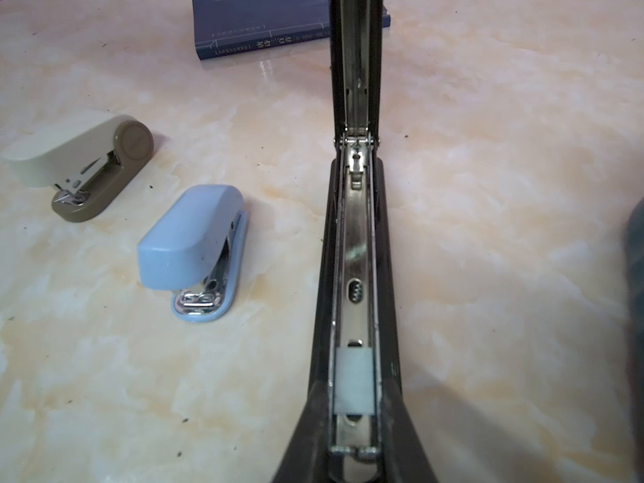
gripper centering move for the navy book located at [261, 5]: 9 cm left and 14 cm up
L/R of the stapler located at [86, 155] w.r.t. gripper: left
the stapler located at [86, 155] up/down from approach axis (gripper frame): 5 cm up
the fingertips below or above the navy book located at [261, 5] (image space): below
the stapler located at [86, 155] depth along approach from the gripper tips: 11 cm
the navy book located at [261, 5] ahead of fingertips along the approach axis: 30 cm
